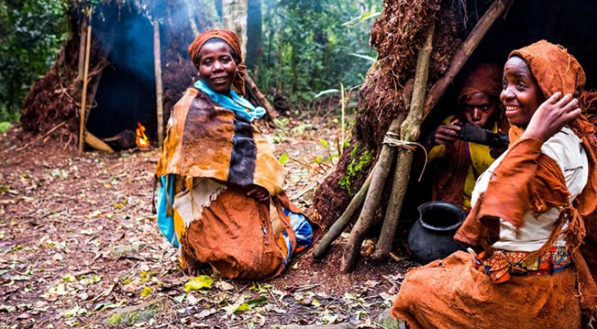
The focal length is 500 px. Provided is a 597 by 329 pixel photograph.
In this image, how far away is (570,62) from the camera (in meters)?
2.25

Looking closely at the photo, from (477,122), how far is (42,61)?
12701mm

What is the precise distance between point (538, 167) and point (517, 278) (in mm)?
594

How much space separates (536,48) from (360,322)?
191 cm

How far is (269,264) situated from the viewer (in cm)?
384

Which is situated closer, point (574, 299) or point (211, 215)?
point (574, 299)

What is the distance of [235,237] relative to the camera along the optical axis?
3.90m

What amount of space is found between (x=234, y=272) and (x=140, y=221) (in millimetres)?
2295

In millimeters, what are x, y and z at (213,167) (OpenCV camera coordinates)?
(-644, 23, 3799)

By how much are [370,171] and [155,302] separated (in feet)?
6.36

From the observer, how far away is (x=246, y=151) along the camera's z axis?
3.98 m

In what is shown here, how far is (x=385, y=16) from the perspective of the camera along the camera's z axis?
12.2ft

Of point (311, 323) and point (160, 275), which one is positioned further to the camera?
point (160, 275)

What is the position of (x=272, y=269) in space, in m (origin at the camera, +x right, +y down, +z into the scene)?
(-0.20, 0.80, 3.87)

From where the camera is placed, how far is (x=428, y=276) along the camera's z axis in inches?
103

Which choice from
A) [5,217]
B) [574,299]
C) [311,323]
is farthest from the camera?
[5,217]

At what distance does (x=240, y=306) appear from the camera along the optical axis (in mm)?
3523

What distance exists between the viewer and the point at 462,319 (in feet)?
7.95

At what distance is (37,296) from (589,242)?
154 inches

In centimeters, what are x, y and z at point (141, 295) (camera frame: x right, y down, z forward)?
(-120, 100, 383)

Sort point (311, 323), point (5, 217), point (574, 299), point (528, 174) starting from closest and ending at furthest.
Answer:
point (528, 174) < point (574, 299) < point (311, 323) < point (5, 217)

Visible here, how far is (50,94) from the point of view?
30.3ft

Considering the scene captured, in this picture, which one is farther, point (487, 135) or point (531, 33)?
point (531, 33)
